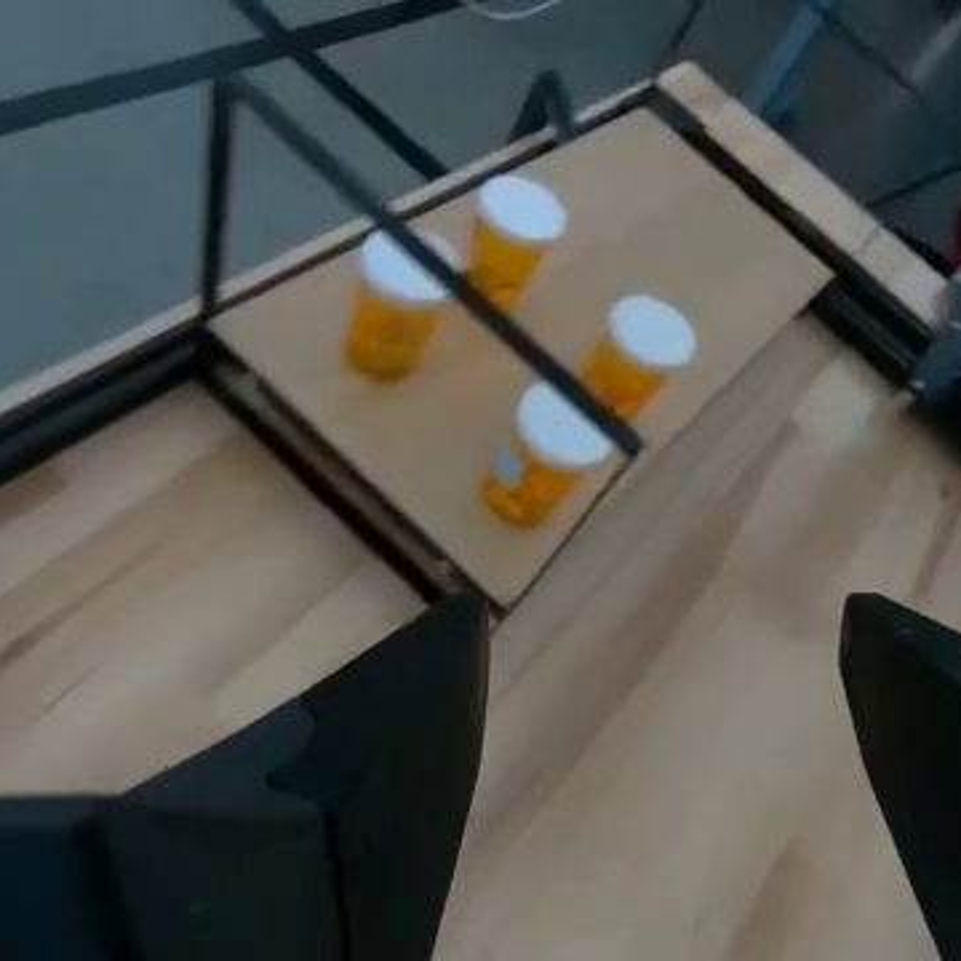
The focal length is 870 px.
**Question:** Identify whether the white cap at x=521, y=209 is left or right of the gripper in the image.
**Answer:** left

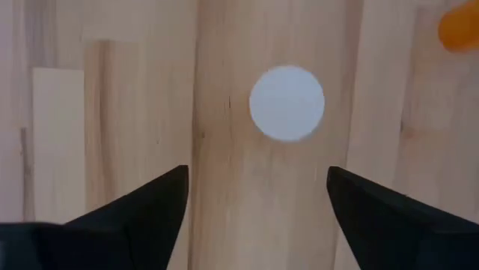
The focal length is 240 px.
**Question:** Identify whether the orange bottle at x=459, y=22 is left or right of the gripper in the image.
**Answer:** right

